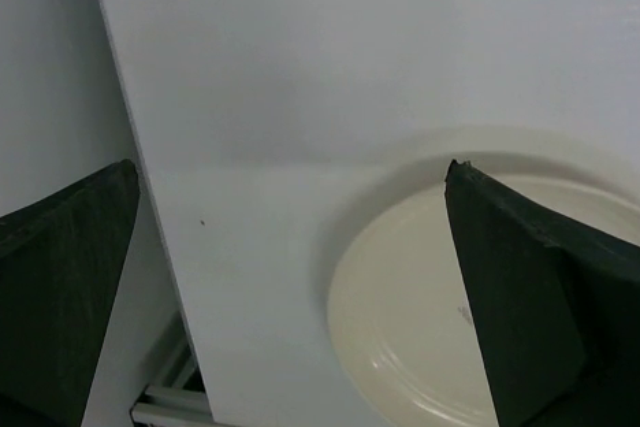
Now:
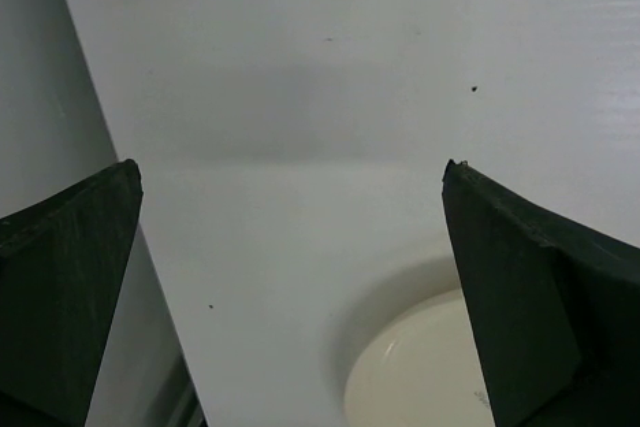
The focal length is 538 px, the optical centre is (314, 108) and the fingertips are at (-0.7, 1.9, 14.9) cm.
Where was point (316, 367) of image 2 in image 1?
[301, 280]
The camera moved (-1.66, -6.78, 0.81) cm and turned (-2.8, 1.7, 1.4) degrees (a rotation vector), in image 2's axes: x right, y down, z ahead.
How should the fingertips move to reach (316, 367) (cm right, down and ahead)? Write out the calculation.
In image 1: (301, 280)
Lens distortion: small
With the camera's turn undone = (301, 280) rotated by (2.8, -1.7, -1.4) degrees = (289, 252)
Shift in y = 252 - 367 = -115 px
Pixels from centre = 252 - 108 = 144 px
Depth = (focal length * move down - pixels from centre * move ahead) / shift = (538 * (-6.78) - 144 * 0.81) / (-115) = (-3647.64 - 116.64) / (-115) = -3764.28 / (-115) = 32.7 cm
Right of the camera = (x - centre x) * depth / focal length = (316 - 314) * 32.7 / 538 = 0.1 cm
Down from the camera = (y - centre y) * depth / focal length = (367 - 108) * 32.7 / 538 = 15.7 cm
From the fingertips = (right, down, depth) - fingertips = (0.1, 15.7, 32.7) - (-0.7, 1.9, 14.9) = (0.8, 13.8, 17.8) cm
Would closing now pinch that exact spot? no
